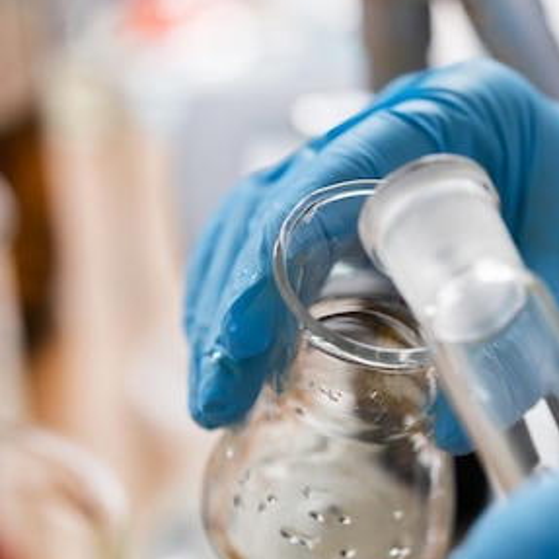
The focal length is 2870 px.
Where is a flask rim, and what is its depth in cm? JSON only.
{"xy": [316, 324], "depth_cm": 65.2}
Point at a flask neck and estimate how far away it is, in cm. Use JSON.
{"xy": [359, 380], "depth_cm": 67.6}
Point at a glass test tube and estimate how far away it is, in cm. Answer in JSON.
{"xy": [489, 320], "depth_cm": 63.8}
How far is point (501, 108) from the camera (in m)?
0.78
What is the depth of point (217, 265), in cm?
77.4
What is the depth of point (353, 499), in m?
0.70
